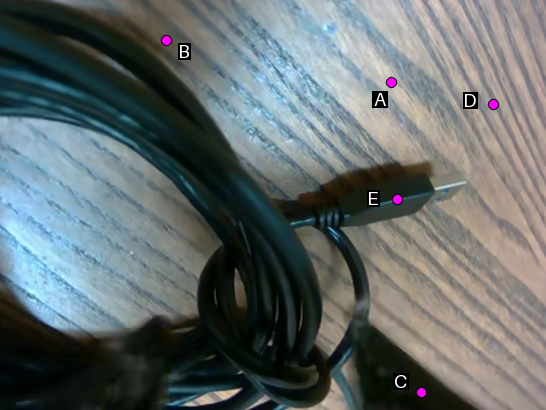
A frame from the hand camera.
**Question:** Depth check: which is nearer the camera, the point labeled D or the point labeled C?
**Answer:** The closer one is the point labeled C.

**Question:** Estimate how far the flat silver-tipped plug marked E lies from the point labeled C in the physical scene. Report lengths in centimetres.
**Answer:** Looks like 6.6 centimeters.

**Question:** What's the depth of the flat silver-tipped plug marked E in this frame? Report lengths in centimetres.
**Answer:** It's 11.7 centimeters away.

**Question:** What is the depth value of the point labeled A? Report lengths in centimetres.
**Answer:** I'd estimate 11.6 centimeters.

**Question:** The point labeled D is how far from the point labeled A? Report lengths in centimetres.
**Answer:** They're about 4.0 centimeters apart.

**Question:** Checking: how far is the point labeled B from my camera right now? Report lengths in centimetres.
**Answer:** Approximately 9.7 centimeters.

